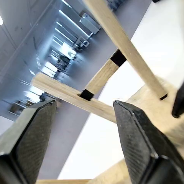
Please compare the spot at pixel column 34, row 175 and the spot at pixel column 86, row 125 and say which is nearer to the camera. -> the spot at pixel column 34, row 175
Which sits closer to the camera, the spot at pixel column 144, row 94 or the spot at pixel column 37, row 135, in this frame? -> the spot at pixel column 37, row 135
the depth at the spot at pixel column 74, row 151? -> 39.6 centimetres
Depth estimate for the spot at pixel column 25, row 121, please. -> 6.1 centimetres
